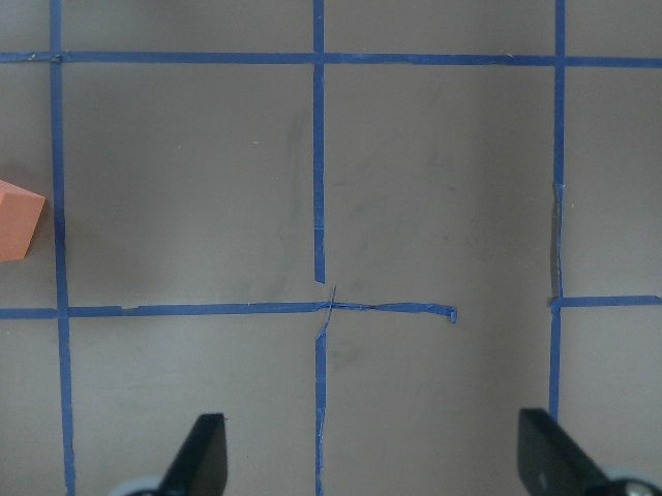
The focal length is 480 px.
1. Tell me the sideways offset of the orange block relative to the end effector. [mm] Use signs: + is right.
-282
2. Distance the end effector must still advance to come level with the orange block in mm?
256
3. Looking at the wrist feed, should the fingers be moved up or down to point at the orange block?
up
